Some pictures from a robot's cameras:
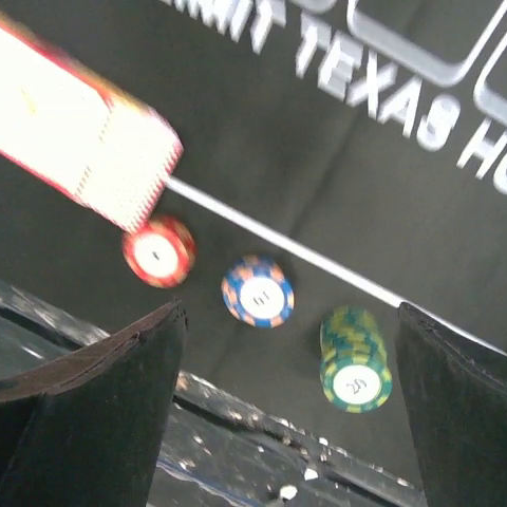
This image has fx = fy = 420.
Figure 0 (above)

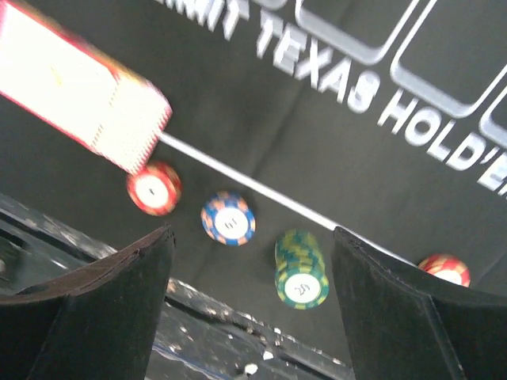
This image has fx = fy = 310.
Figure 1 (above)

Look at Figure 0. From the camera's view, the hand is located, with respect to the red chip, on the right.
